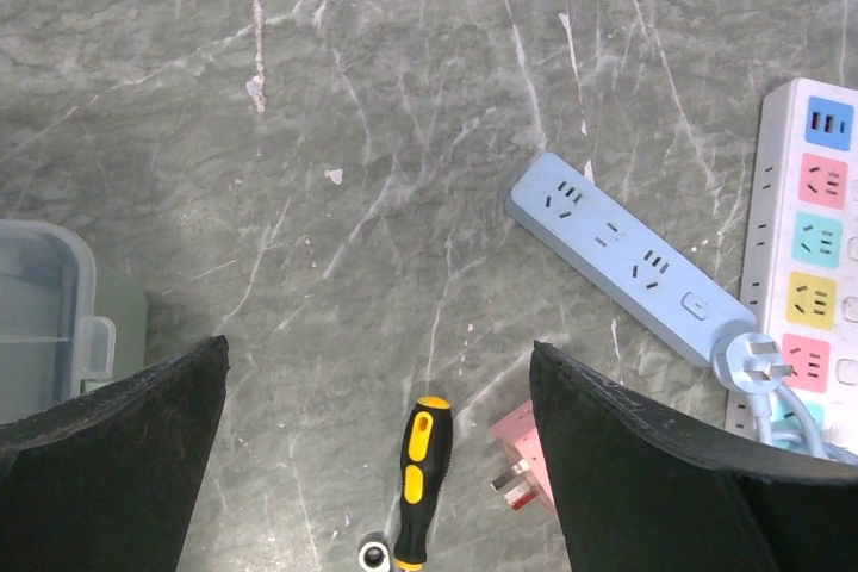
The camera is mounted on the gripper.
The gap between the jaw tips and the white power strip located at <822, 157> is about 374 mm.
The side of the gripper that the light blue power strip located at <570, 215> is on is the right.
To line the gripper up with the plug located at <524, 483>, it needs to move 82 mm right.
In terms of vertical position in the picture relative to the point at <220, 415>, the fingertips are further up.
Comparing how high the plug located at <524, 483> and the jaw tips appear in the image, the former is lower.
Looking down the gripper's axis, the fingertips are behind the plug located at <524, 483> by 25 mm.
